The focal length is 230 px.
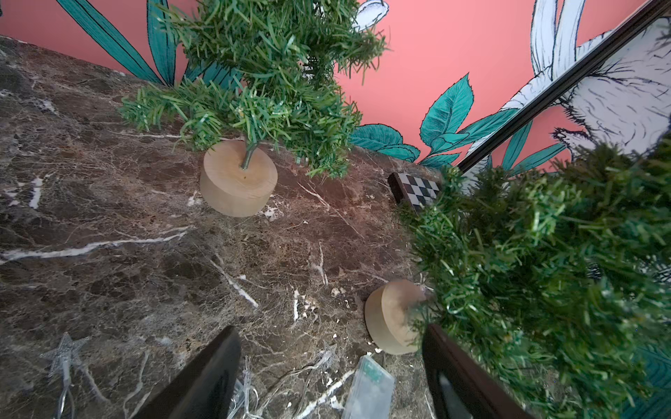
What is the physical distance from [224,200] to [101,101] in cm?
24.0

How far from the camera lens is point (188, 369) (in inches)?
2.80

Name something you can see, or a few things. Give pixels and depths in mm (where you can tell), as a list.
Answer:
- silver star (64,351): 207 mm
- string light (301,369)

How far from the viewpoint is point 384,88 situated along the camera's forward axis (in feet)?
1.92

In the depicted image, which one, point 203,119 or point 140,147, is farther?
point 140,147

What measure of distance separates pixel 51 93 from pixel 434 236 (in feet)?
1.70

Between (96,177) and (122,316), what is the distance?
6.74 inches

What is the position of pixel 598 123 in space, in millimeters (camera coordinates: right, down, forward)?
(704, -196, 613)

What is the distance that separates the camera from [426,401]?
347 mm

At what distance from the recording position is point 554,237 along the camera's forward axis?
16.3cm

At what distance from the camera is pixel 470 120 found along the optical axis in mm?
738

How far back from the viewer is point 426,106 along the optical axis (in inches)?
25.95

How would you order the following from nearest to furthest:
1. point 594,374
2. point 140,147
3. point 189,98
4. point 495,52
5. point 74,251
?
point 594,374, point 189,98, point 74,251, point 140,147, point 495,52

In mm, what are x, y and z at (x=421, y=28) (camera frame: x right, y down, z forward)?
(194, -346, 496)

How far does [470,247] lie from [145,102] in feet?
1.01

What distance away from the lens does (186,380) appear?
0.07m

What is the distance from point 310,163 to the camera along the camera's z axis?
0.24m

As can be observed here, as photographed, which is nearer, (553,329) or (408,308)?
(553,329)
